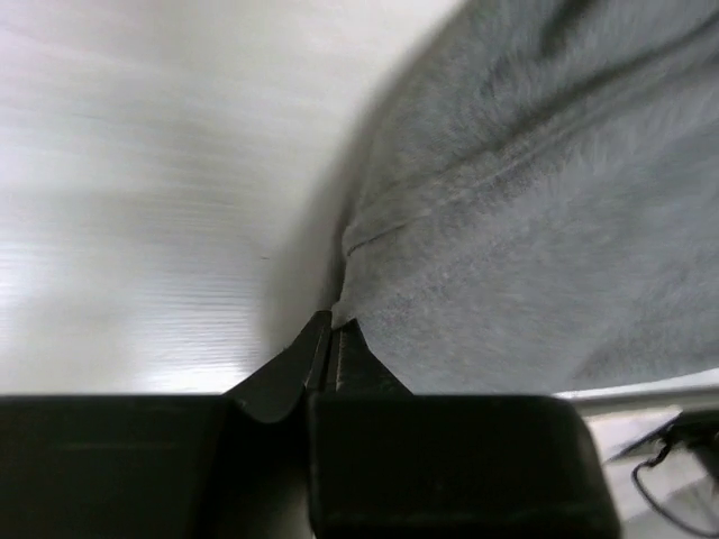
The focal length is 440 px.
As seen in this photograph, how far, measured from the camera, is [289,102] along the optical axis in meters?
0.113

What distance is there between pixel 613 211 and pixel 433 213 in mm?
74

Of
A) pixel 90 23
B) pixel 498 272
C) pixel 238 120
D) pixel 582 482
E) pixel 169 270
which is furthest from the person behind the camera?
pixel 498 272

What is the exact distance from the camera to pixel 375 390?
0.082 meters

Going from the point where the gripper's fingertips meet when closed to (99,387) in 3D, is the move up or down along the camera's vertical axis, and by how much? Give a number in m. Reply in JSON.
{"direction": "down", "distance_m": 0.032}

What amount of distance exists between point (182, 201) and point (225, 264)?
0.029 m

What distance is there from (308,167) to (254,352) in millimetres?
93

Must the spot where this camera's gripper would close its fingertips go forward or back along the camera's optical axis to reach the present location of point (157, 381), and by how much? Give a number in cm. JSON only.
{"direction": "forward", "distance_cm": 4.1}

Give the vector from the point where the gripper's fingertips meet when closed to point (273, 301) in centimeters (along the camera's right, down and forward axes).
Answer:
(-2.4, -0.6, 1.9)

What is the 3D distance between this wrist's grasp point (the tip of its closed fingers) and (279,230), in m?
0.036

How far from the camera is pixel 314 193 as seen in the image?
0.135m

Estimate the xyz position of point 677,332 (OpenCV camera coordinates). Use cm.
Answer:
(18.2, 3.3, 24.3)

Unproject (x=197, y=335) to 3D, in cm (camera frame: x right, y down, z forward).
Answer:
(-6.1, 2.4, 17.3)

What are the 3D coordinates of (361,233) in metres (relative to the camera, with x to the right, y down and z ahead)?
(0.003, -0.013, 0.145)

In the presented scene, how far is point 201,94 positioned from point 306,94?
0.084 feet

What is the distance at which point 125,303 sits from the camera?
0.500 ft

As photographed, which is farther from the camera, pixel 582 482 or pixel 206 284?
pixel 206 284

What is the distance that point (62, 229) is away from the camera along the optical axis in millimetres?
126

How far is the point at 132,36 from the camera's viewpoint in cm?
9.5

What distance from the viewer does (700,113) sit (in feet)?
0.452

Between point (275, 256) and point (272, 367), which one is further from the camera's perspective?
point (275, 256)

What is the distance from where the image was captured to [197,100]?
0.353ft

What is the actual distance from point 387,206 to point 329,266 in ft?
0.109

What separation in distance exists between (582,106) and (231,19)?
101 mm

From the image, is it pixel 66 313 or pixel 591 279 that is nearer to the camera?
pixel 66 313

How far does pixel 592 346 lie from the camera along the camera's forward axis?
235 millimetres

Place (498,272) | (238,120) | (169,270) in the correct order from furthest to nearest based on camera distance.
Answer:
(498,272) > (169,270) > (238,120)
